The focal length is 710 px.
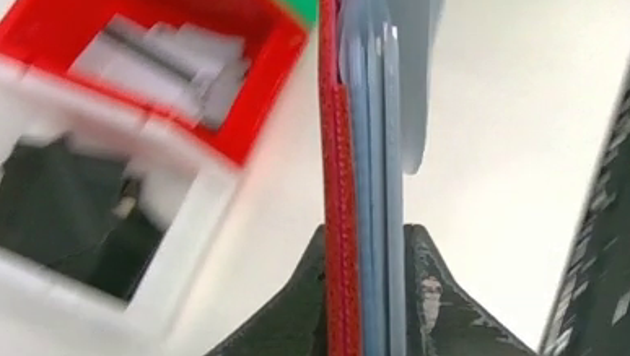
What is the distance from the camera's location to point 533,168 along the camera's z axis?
0.50 metres

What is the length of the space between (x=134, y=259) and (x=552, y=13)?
0.36 metres

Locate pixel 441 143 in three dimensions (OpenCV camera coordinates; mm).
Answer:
(94, -25, 509)

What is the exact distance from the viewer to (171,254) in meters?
0.46

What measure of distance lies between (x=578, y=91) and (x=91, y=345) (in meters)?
0.39

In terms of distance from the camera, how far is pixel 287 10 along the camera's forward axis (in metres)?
0.50

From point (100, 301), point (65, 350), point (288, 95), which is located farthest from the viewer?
point (288, 95)

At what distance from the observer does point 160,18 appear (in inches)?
21.87

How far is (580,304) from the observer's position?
1.515 ft

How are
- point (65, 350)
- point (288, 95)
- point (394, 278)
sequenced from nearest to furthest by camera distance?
point (394, 278), point (65, 350), point (288, 95)

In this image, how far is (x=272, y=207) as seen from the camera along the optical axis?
0.50 meters

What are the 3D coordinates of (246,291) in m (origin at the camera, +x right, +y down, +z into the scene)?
(-0.045, 0.077, 0.486)

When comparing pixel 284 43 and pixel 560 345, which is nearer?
pixel 560 345

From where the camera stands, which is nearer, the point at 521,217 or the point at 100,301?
the point at 100,301

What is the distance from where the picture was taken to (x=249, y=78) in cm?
48.7

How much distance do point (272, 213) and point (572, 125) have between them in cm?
22.9

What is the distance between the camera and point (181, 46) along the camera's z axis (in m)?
0.54

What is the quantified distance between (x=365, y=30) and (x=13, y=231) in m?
0.46

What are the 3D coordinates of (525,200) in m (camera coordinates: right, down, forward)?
(0.150, 0.016, 0.490)

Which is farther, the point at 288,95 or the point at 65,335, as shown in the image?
the point at 288,95

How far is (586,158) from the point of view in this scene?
497mm

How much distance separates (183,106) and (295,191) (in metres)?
0.10
